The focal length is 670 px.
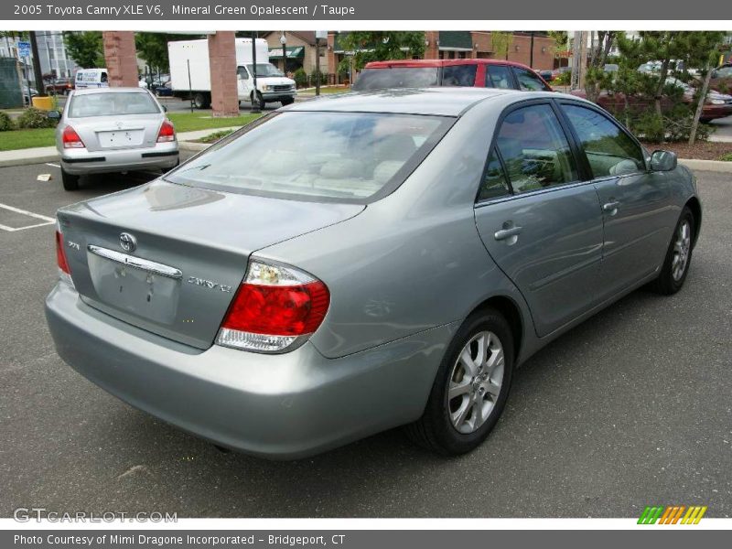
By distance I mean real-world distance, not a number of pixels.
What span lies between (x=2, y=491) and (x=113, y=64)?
73.6ft

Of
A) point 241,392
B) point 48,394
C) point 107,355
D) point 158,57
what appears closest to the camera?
point 241,392

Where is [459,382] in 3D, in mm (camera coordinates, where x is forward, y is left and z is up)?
(2963, -415, -480)

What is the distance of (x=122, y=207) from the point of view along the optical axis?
2.90 meters

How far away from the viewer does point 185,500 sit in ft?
9.11

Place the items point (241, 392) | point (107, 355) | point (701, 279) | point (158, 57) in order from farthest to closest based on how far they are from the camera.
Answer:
point (158, 57) → point (701, 279) → point (107, 355) → point (241, 392)

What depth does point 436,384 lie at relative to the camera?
9.09ft

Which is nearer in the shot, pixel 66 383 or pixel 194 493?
pixel 194 493

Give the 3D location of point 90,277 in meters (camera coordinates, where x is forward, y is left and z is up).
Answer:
(2.86, 1.18, -0.01)

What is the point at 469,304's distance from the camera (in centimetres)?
283

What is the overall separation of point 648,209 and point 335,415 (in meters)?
2.99

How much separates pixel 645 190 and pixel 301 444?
10.3ft

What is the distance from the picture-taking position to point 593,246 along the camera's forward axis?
378cm

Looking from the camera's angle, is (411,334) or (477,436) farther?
(477,436)

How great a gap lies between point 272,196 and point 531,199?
4.24ft

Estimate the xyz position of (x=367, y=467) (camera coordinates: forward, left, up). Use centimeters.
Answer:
(302, -1, -87)

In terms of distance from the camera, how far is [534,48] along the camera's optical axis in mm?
75750

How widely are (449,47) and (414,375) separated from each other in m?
57.9

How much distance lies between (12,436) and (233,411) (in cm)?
161

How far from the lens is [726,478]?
2.89m

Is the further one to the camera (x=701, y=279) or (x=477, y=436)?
(x=701, y=279)

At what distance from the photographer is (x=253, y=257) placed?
230 cm

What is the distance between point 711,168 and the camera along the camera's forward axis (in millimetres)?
11406
